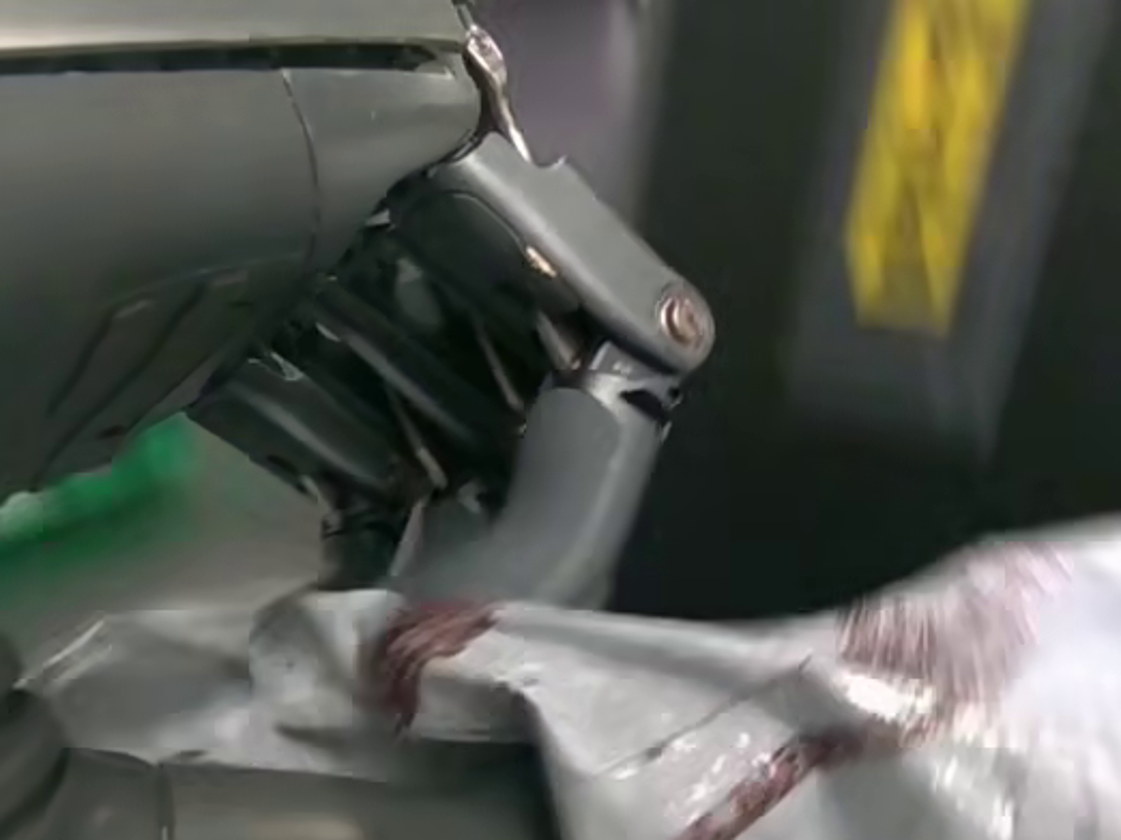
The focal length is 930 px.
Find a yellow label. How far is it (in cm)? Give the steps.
Location: (896, 194)
Edges: (867, 141), (987, 166)
Span in the image = √((987 − 867)² + (166 − 141)²) = 123 px
Actual span ≈ 2.7 cm
Distance = focal length × actual span / span in the image = 930 × 2.7 / 123 = 20.4 cm
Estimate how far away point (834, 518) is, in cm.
24.0
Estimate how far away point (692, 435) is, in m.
0.251
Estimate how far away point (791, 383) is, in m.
0.236
